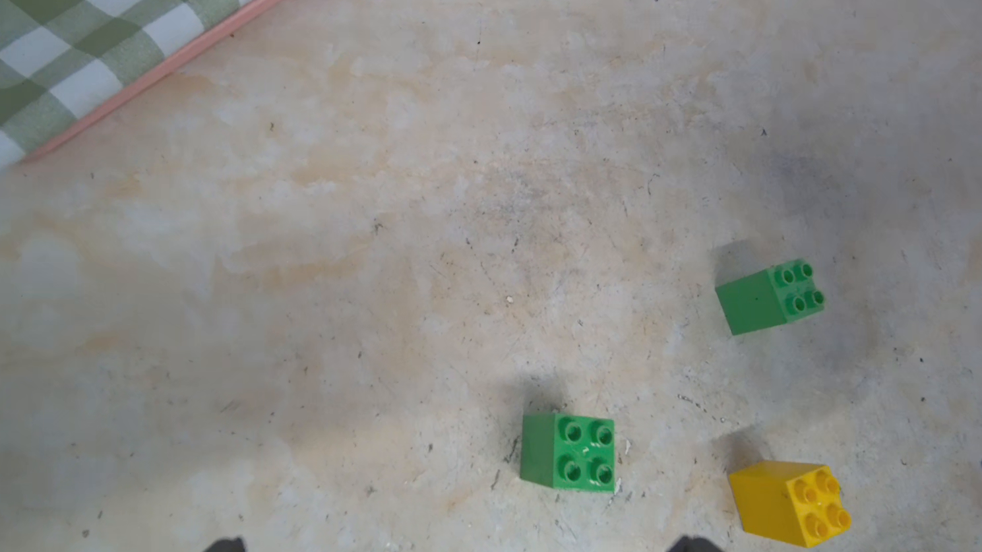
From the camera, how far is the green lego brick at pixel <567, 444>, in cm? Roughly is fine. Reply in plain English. Along the camera's viewing axis, the green lego brick at pixel <567, 444> is 20 centimetres out.
